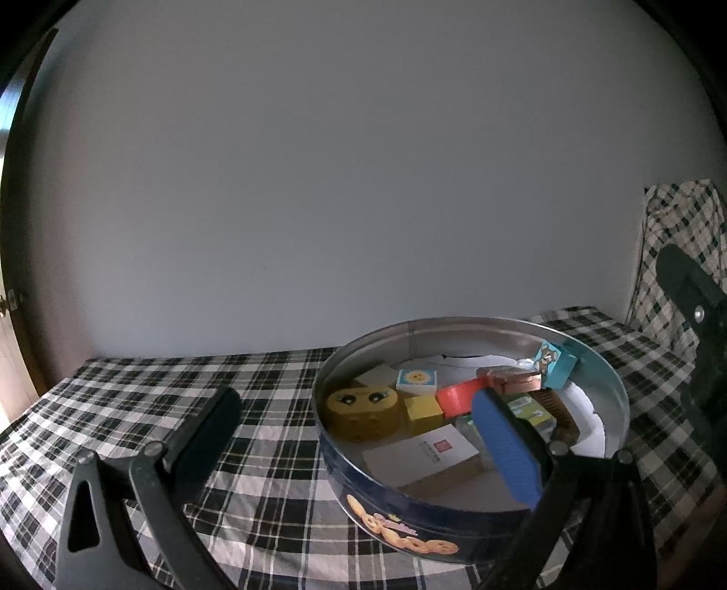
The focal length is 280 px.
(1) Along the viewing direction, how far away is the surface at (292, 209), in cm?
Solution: 37.4
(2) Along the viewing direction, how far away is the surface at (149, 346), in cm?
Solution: 43.2
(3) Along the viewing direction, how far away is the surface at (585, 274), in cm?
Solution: 42.2
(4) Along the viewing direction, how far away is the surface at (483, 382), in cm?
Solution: 21.2
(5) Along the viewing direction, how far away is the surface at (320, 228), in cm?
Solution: 38.4
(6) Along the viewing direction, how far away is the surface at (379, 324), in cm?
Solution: 43.3
